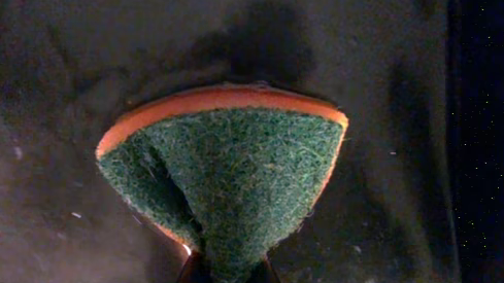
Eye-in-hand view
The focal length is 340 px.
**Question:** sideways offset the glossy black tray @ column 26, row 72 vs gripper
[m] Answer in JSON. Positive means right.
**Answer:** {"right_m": -0.054}

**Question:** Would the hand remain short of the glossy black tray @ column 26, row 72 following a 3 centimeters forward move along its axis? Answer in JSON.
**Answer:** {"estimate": false}

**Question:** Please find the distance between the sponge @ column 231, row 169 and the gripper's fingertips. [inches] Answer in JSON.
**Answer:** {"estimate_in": 1.2}

